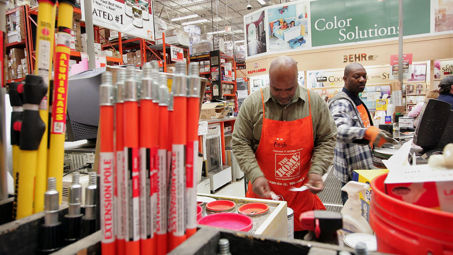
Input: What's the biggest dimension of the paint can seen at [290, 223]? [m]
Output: It's about 0.155 metres long.
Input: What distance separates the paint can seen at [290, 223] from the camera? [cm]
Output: It's 162.9 centimetres away.
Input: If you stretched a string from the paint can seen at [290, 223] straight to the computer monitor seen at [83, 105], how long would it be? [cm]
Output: Straight line: 120.6 centimetres.
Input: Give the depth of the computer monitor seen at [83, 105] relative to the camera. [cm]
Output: Somewhere near 162.3 centimetres.
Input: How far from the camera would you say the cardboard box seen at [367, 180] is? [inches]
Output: I'd estimate 59.4 inches.
